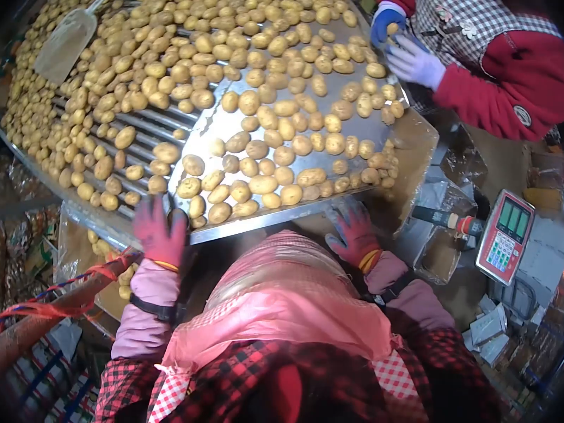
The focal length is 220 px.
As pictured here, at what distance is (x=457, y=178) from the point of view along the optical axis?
1120mm

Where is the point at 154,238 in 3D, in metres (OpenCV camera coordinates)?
(-0.240, 0.051, 0.357)

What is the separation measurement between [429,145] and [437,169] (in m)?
0.57

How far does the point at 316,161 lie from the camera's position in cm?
49.2

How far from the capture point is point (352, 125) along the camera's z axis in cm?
50.7

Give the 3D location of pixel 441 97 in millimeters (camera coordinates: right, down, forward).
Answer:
(343, -248, 324)

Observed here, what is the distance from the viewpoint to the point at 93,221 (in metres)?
0.38

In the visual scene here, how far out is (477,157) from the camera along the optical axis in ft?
3.52

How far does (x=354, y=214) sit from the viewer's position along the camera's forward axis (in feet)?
1.46

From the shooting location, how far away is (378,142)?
1.729 ft

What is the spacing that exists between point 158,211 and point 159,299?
17.0cm

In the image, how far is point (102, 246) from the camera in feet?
1.87

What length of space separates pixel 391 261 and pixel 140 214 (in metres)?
0.52

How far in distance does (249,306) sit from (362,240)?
318mm

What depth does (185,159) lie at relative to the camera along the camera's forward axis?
0.41 metres

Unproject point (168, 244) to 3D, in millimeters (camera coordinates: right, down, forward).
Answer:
(-212, 61, 364)
